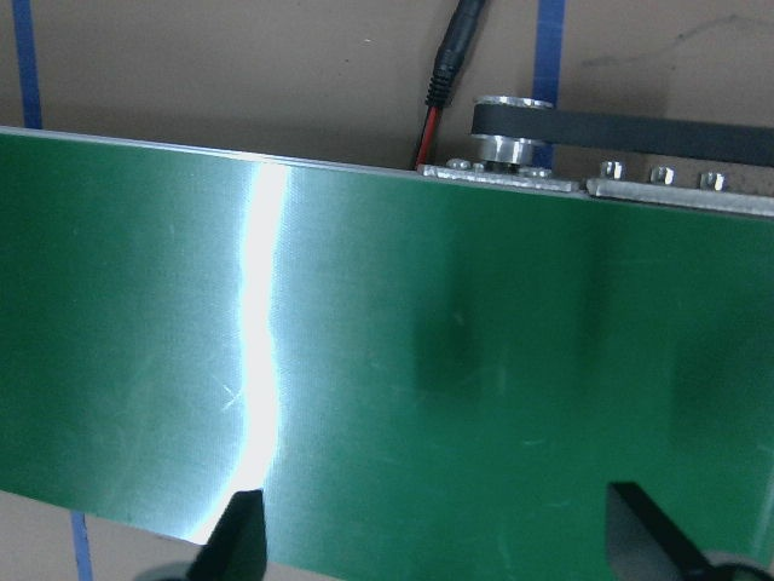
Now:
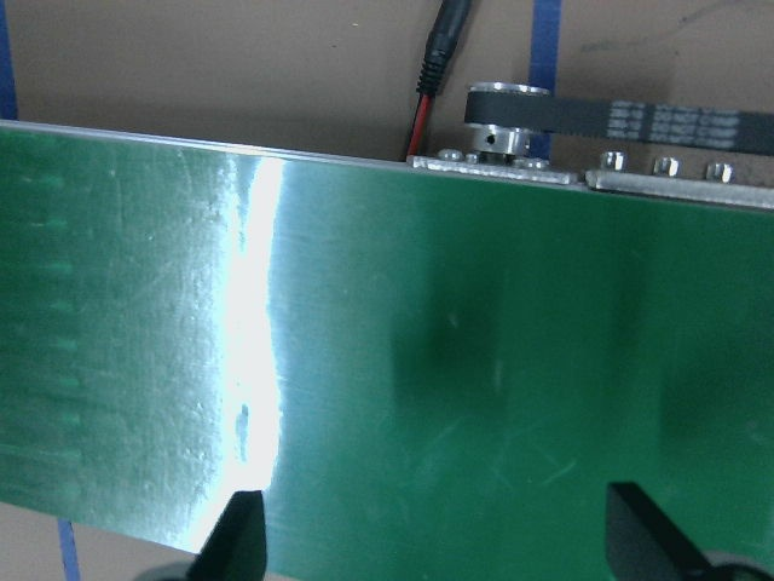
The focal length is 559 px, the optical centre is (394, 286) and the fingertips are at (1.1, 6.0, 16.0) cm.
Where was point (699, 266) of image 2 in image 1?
[695, 269]
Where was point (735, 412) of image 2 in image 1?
[736, 409]
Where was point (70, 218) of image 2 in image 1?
[90, 221]
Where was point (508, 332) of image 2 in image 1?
[513, 331]
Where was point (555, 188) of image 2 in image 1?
[558, 195]
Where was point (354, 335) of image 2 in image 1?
[363, 334]
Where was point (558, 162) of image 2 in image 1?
[560, 171]
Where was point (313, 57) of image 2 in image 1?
[326, 71]
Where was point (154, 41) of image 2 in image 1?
[172, 56]
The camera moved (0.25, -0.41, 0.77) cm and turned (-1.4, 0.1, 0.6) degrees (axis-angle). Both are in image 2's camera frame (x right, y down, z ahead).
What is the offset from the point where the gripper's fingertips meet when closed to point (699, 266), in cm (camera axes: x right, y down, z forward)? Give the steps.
Match in image 1: (695, 269)
Lens distortion: small
Corrected for the turn = (695, 269) rotated by (1.4, -0.1, -0.6) degrees = (694, 252)
Shift in y = 252 - 266 = -14 px
Pixels from centre = 252 - 286 = -34 px
Depth = (focal length × move down - pixels from centre × move ahead) / shift = (559 × (-0.41) - (-34) × 0.77) / (-14) = (-229.19 - (-26.18)) / (-14) = -203.01 / (-14) = 14.5 cm
Right of the camera = (x - centre x) × depth / focal length = (699 - 394) × 14.5 / 559 = 7.9 cm
Down from the camera = (y - centre y) × depth / focal length = (266 - 286) × 14.5 / 559 = -0.5 cm
From the fingertips = (right, down, depth) - fingertips = (7.9, -0.5, 14.5) - (1.1, 6.0, 16.0) = (6.8, -6.5, -1.5) cm
Is that point where the fingertips would close? no
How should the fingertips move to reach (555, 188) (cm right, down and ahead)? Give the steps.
Match in image 1: (558, 195)
Lens distortion: small
Corrected for the turn = (558, 195) rotated by (1.4, -0.1, -0.6) degrees = (557, 179)
Shift in y = 179 - 188 = -9 px, too small to triangulate
Estimated depth ≈ 15.6 cm
Right of the camera = (x - centre x) × depth / focal length = (555 - 394) × 15.6 / 559 = 4.5 cm
Down from the camera = (y - centre y) × depth / focal length = (188 - 286) × 15.6 / 559 = -2.7 cm
From the fingertips = (right, down, depth) - fingertips = (4.5, -2.7, 15.6) - (1.1, 6.0, 16.0) = (3.4, -8.7, -0.4) cm
Is that point where the fingertips would close? no
